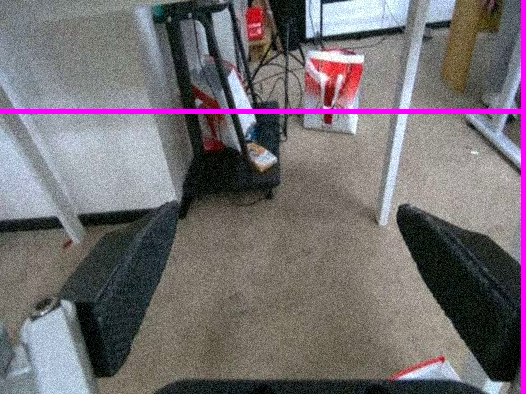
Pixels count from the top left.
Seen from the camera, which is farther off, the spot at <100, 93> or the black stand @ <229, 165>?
black stand @ <229, 165>
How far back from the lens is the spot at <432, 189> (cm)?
106.7
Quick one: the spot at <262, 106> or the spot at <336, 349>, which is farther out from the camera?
spot at <262, 106>
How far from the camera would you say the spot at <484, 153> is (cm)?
119.0
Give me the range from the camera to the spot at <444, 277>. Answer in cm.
9.2
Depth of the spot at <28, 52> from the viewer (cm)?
79.9
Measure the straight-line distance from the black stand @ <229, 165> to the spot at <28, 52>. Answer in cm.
72.0
